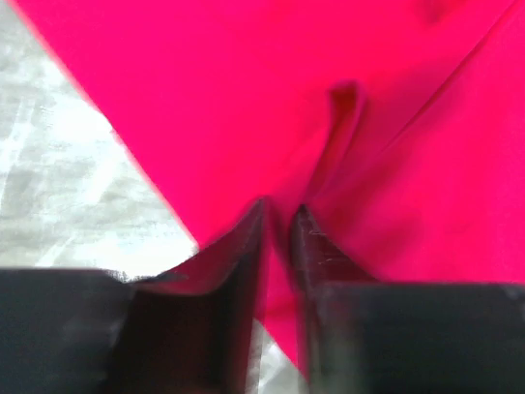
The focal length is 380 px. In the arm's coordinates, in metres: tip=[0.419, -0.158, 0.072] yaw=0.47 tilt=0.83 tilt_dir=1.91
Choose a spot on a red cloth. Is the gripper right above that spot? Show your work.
Red cloth: at (401, 81)
Spot straight below the gripper: (273, 194)
Gap right in the picture ≈ 0.064 m
Gap up in the picture ≈ 0.057 m
Picture right, in the arm's axes = (cos(yaw), sin(yaw)) = (cos(0.47), sin(0.47)) = (0.892, 0.453)
Picture up, in the arm's axes = (-sin(yaw), cos(yaw)) = (-0.453, 0.892)
Move = gap right × picture right + gap up × picture up = 0.064 × (0.892, 0.453) + 0.057 × (-0.453, 0.892) = (0.031, 0.080) m
Goal = tip + move = (0.419, -0.158) + (0.031, 0.080) = (0.450, -0.078) m
Length of the move = √(0.031² + 0.080²) = 0.086 m
Lined up (within 0.02 m)? 0.086 ≥ 0.02, so no
